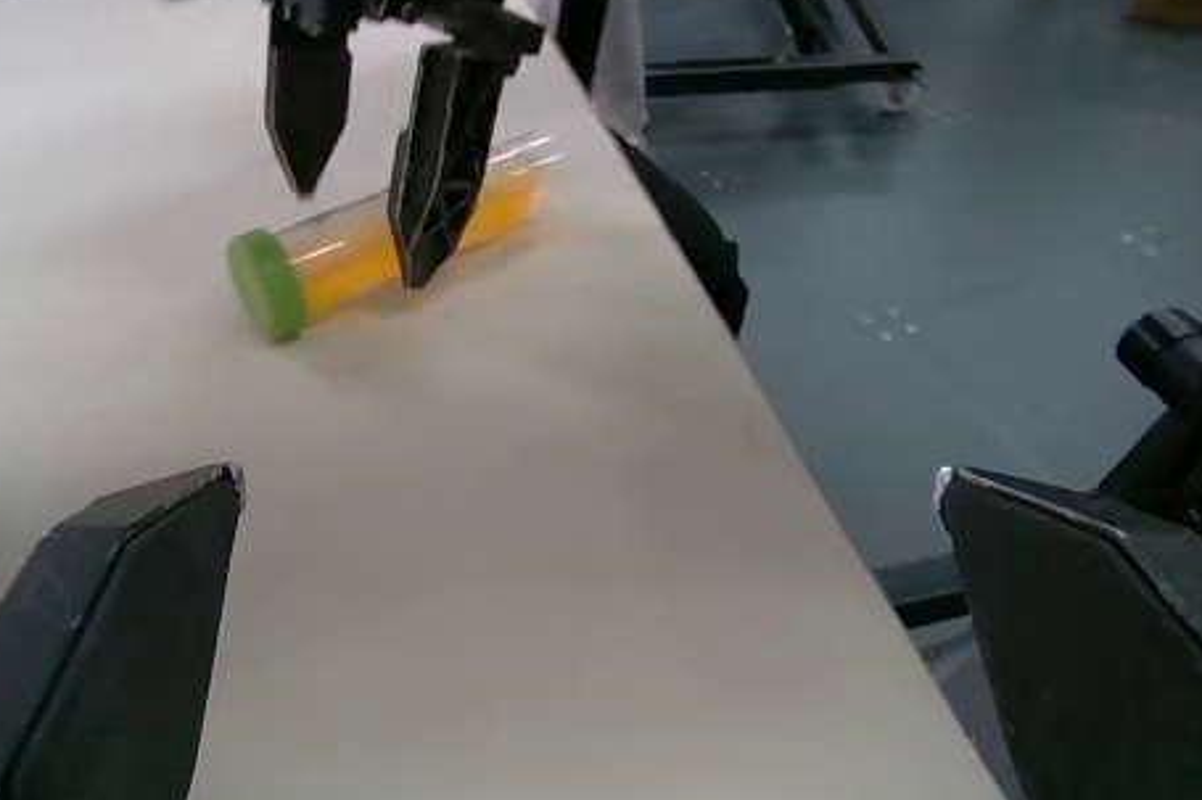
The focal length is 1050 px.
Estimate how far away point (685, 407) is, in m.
0.304
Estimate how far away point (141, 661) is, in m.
0.075
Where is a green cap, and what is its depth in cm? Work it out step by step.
Pixel: (262, 273)
Edge pixels: (243, 236), (293, 336)
Span in the image = √((293 - 243)² + (336 - 236)²) = 112 px
Physical span ≈ 3.5 cm
Distance = focal length · physical span / span in the image = 1050 · 3.5 / 112 = 32.8 cm
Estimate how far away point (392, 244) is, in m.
0.345
